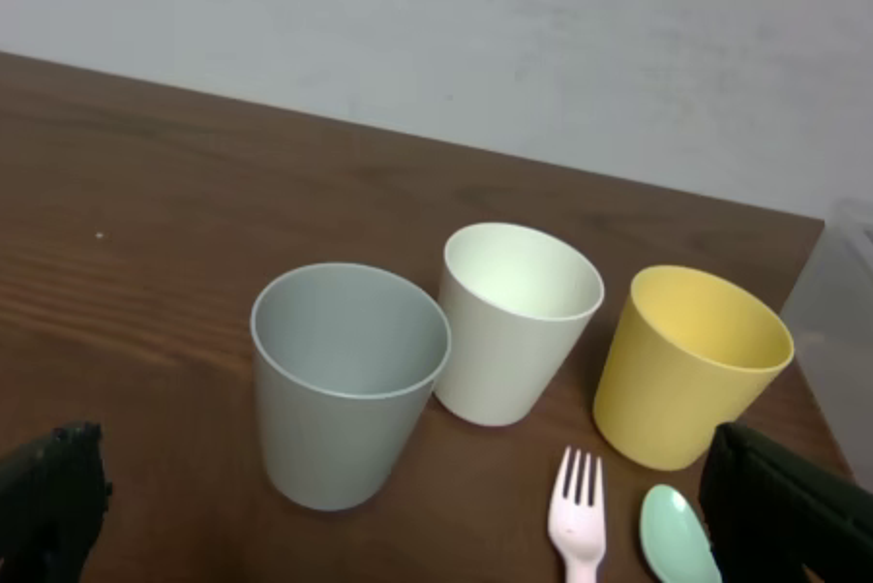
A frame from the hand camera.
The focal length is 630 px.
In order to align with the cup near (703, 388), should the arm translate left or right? right
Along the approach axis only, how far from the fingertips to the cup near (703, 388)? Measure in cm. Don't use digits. fifteen centimetres
